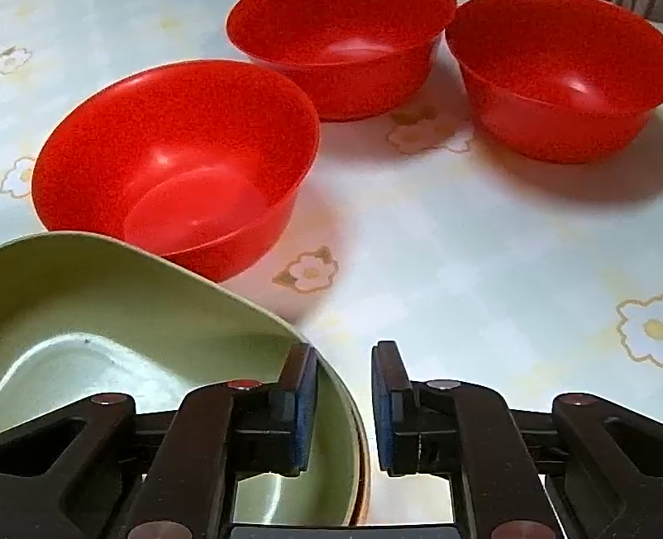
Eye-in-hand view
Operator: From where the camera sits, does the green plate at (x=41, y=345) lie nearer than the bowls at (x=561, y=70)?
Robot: Yes
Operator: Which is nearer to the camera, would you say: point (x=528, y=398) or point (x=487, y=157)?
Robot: Point (x=528, y=398)
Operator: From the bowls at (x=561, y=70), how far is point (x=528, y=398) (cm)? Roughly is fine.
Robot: 20 cm
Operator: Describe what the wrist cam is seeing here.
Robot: Three empty red bowls sit on a pale tablecloth with a flower print. A shallow green dish with a glossy inside is at the lower left, partly cut off by the frame. The dark gripper's two open fingers reach in from the bottom, with one of them over the dish's rim.
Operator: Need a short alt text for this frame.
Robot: Robot gripper over green dish near red bowls
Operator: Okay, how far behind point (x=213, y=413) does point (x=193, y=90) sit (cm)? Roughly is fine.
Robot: 18 cm
